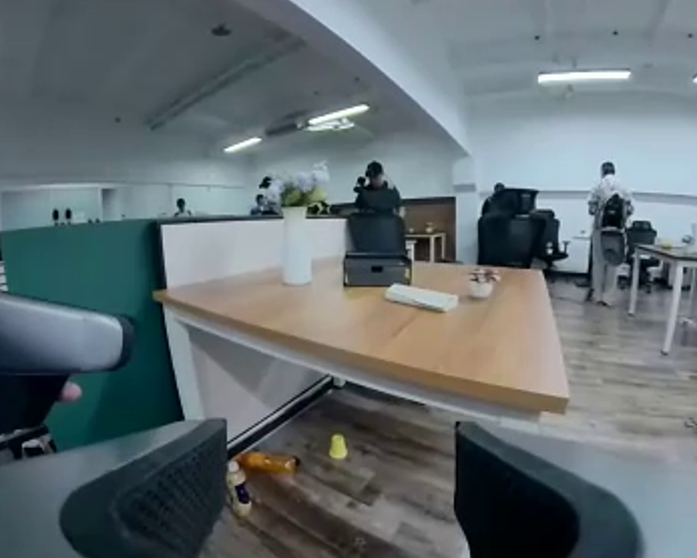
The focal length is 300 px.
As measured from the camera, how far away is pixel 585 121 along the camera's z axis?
3.72 meters

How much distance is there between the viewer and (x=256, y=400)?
119.0cm

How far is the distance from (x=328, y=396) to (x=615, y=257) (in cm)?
367.2

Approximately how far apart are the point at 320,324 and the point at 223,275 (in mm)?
606

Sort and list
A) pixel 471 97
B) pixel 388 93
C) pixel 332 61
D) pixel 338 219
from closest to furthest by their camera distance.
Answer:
1. pixel 338 219
2. pixel 388 93
3. pixel 332 61
4. pixel 471 97

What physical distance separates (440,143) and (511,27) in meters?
2.31

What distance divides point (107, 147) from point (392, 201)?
6.02m

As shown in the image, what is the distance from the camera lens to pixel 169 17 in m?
2.32

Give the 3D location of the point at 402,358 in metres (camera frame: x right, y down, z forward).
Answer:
(0.077, 0.112, 0.418)

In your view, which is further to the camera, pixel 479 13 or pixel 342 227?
pixel 479 13

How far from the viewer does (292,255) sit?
0.89m

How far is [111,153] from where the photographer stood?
4.74 meters

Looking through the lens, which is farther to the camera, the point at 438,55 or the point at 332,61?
the point at 332,61

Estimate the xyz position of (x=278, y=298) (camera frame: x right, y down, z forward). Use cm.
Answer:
(-17.6, 4.8, 74.7)

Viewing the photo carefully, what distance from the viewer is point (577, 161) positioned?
3.92m

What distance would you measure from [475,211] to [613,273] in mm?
2410

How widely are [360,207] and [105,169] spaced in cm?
580.5

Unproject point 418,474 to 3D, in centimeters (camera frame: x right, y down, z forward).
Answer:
(26.9, 73.6, 101.9)

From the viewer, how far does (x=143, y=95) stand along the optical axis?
3978 millimetres

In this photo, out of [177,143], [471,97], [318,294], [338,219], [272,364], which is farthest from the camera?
[177,143]

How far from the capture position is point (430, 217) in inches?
213.07

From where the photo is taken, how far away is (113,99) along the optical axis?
3.84 metres
